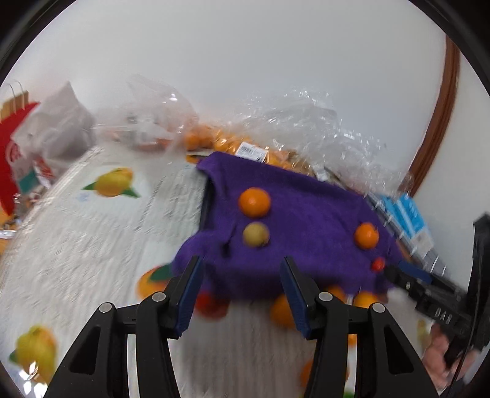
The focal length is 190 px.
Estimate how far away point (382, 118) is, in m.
0.392
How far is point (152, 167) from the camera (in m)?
0.264
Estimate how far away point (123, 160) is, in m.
0.255
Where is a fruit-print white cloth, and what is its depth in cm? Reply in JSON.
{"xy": [91, 229], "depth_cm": 15.5}
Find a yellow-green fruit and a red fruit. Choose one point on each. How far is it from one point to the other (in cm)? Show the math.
Yellow-green fruit: at (256, 234), depth ≈ 19.0 cm
Red fruit: at (378, 264), depth ≈ 21.7 cm
Offset in the image plane ≈ 19.7 cm
Depth offset = 21.7 − 19.0 = 2.7 cm
Distance = √(offset in the image plane² + depth offset²) = √(19.7² + 2.7²) = 19.9 cm
